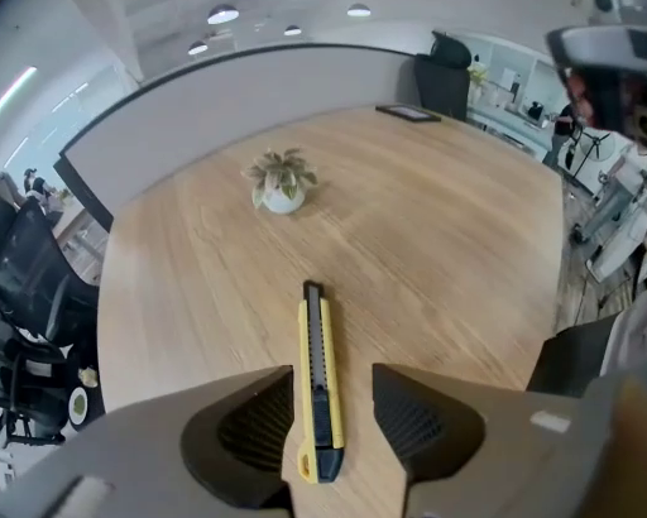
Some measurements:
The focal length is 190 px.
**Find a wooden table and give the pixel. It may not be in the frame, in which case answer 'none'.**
(442, 246)

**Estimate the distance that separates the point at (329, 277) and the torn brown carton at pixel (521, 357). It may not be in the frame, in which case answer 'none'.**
none

